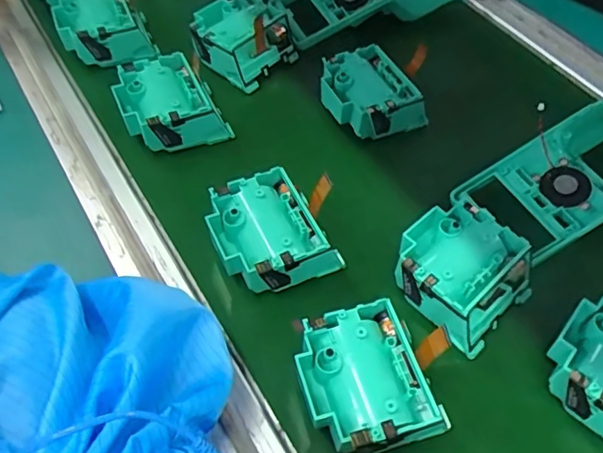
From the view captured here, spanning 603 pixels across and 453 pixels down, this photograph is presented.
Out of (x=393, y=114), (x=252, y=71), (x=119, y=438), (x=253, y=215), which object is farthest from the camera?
(x=252, y=71)

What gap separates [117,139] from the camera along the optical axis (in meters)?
0.46

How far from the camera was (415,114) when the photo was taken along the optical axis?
447 millimetres

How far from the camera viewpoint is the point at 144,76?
0.45 metres

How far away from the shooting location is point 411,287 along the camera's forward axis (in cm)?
34.5

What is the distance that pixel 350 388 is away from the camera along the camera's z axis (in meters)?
0.29

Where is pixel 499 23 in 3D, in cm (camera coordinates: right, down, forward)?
(20.7, -21.2, 56.2)

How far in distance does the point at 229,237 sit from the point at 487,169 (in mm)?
205

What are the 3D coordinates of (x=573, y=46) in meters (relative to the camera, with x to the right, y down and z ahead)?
(0.276, -0.182, 0.546)

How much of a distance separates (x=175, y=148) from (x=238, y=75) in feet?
0.32

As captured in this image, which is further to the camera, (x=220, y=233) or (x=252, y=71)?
(x=252, y=71)

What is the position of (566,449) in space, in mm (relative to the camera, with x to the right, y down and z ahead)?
(157, 132, 319)

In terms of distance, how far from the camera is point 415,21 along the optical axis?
0.56m

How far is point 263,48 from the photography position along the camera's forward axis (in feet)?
1.63

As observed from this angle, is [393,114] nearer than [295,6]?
Yes

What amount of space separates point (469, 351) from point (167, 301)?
187 millimetres

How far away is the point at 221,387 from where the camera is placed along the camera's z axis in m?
0.28

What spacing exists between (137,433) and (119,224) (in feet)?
0.62

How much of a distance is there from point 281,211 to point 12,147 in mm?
246

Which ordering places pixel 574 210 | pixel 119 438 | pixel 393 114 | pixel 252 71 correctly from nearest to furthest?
pixel 119 438 < pixel 574 210 < pixel 393 114 < pixel 252 71

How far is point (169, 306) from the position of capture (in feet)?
0.96

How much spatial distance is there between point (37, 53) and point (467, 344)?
1.572ft

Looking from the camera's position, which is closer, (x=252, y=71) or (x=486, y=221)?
(x=486, y=221)
